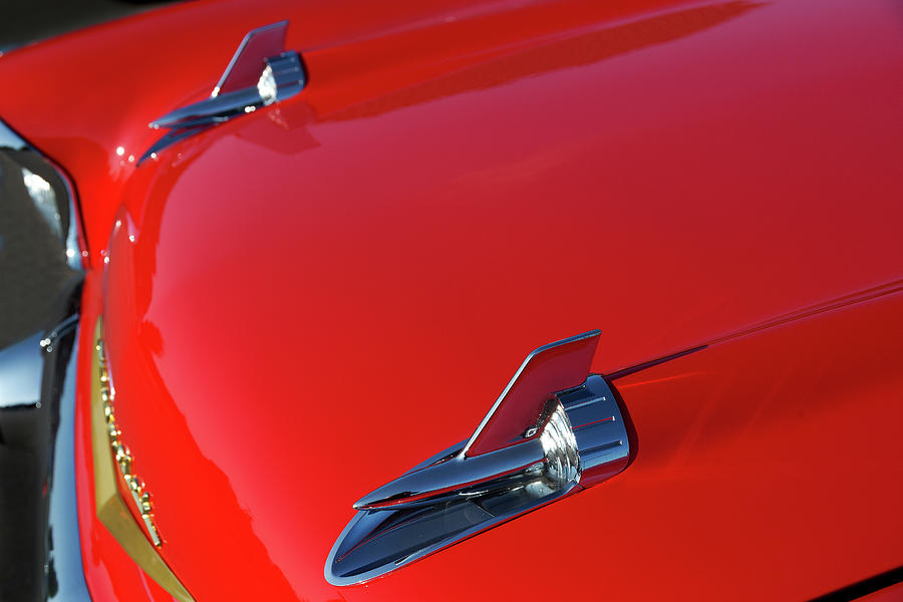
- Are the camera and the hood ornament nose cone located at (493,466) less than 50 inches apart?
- yep
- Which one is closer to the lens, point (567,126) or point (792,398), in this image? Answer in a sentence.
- Point (792,398) is closest.
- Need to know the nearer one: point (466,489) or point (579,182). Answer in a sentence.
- Point (466,489) is nearer.
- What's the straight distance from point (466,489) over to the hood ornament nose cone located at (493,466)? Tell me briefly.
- Roughly 1.0 inches.
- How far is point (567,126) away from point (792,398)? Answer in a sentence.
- They're about 12.8 inches apart.
